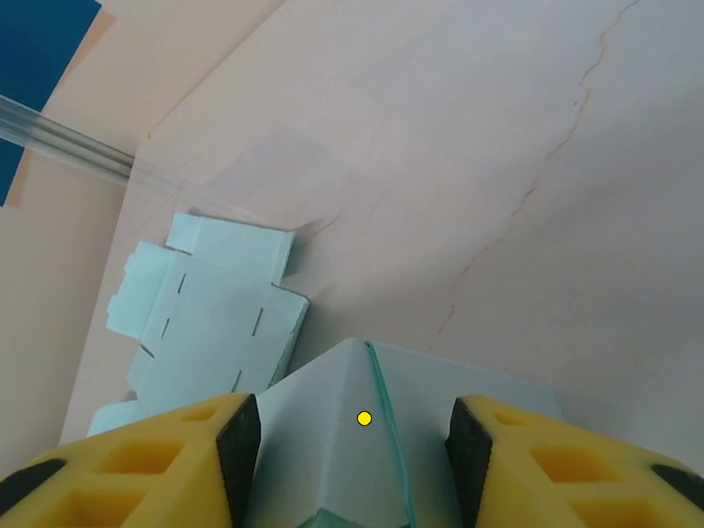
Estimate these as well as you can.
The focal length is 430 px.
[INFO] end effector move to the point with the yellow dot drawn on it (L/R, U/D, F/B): Right: 2 millimeters, up: 5 millimeters, back: 4 millimeters.
